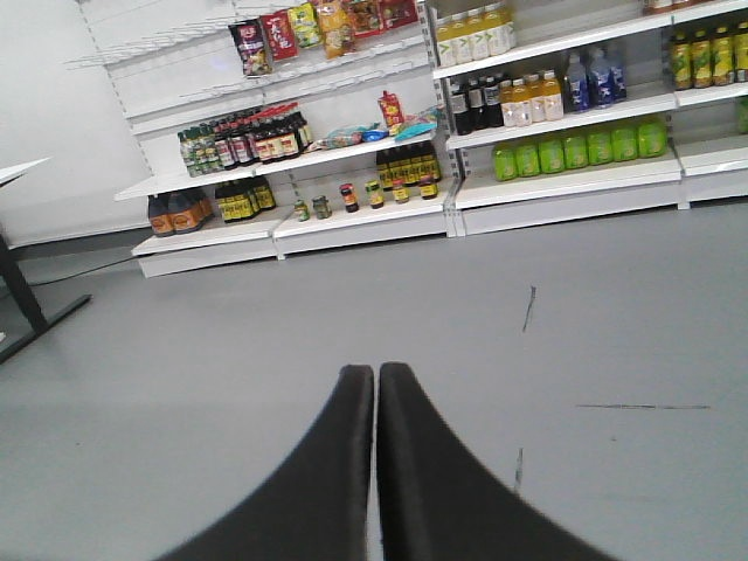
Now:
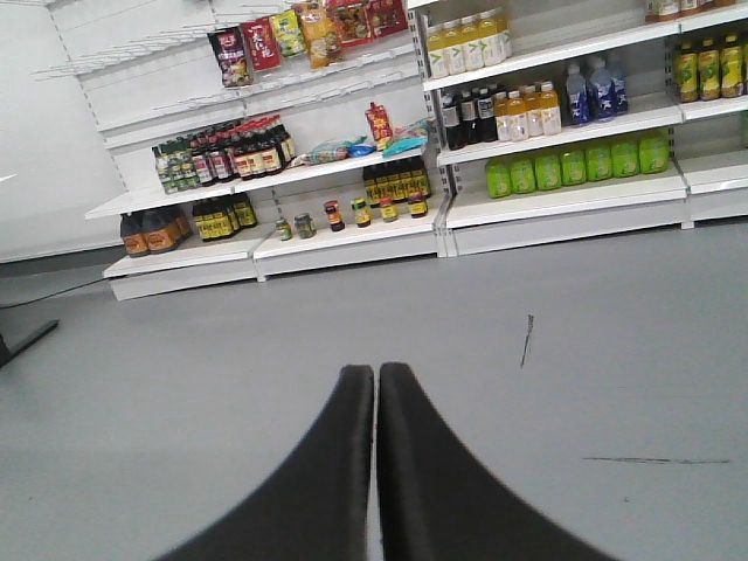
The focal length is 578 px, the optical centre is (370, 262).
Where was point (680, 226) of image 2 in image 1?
[677, 206]
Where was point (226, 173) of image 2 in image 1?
[247, 157]
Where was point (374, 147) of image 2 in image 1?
[387, 133]
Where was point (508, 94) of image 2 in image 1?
[513, 82]
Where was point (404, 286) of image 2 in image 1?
[415, 263]
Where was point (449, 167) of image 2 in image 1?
[458, 152]
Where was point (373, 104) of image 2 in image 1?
[385, 92]
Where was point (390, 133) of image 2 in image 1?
[402, 120]
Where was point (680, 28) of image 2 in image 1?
[673, 20]
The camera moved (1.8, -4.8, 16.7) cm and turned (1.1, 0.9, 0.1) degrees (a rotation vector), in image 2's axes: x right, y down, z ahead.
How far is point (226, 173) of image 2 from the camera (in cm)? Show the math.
Match in image 1: (247, 157)
Lens distortion: small
Without the rotation = (247, 157) rotated by (-1.1, -0.9, -0.1) degrees = (238, 168)
Shift in x = 238 - 226 = 12 px
Pixels from centre = 238 - 370 = -132 px
Depth = (focal length · move right - pixels from centre · move ahead) / shift = (578 · 1.8 - (-132) · 16.7) / 12 = (1040.4 - (-2204.4)) / 12 = 3244.8 / 12 = 270.4 cm
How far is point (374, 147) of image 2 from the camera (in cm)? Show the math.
Match in image 1: (387, 133)
Lens distortion: small
Without the rotation = (387, 133) rotated by (-1.1, -0.9, -0.1) degrees = (378, 145)
Shift in x = 378 - 374 = 4 px, too small to triangulate
Depth ≈ 249.2 cm
